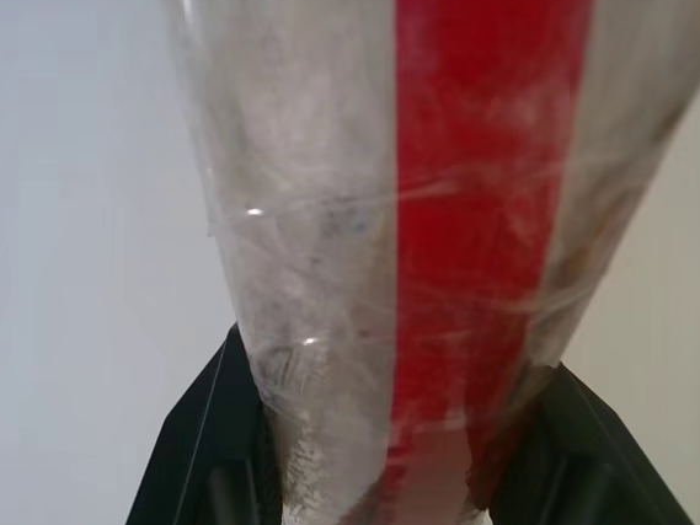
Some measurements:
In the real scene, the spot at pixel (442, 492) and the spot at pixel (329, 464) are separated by 1.7cm, point to point.
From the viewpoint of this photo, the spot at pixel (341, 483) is 6.9cm away.
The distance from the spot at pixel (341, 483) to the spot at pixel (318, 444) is 0.7cm.
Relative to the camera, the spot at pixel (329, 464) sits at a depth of 6.9cm.
